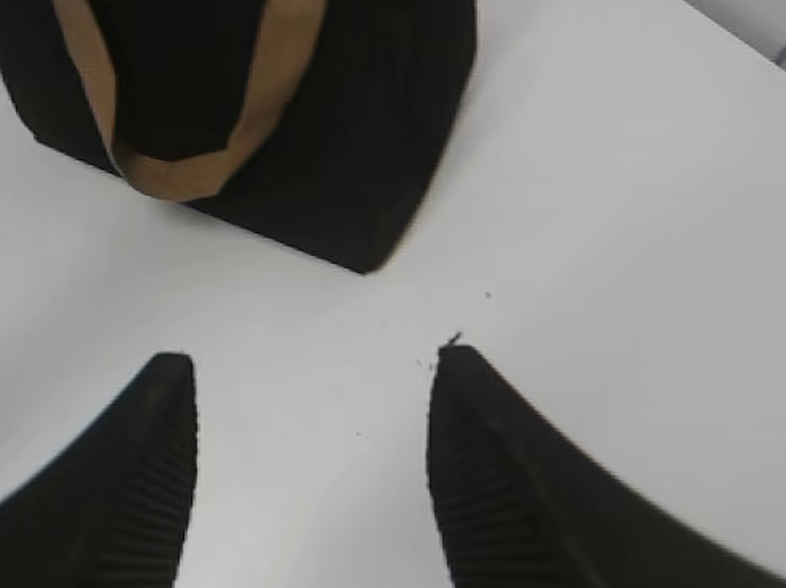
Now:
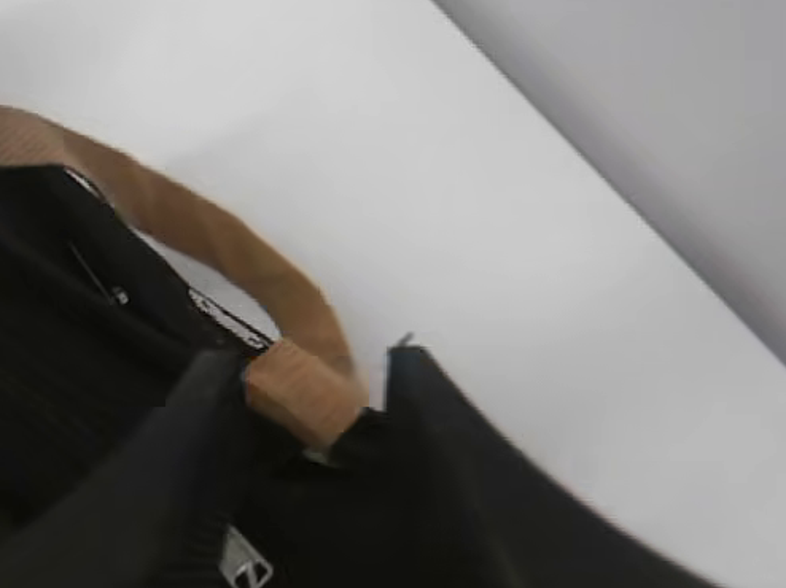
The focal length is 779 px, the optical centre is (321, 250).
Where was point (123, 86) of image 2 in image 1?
out of view
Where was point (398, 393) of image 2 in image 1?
on the gripper
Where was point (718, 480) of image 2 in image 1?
[653, 55]
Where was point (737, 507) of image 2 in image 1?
[667, 67]
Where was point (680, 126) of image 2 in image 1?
out of view
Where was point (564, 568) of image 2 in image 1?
on the gripper
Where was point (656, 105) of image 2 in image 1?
out of view
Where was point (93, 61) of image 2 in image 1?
out of view
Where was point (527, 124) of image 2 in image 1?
out of view
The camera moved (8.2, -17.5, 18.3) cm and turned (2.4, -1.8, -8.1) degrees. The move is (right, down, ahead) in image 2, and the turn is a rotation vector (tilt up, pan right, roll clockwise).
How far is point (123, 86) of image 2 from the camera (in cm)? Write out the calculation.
Same point in image 1: out of view, so can't triangulate
Depth ≈ 42.8 cm
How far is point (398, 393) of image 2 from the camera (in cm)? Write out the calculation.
Same point in image 1: it moves with the camera, so can't triangulate
Depth ≈ 10.6 cm
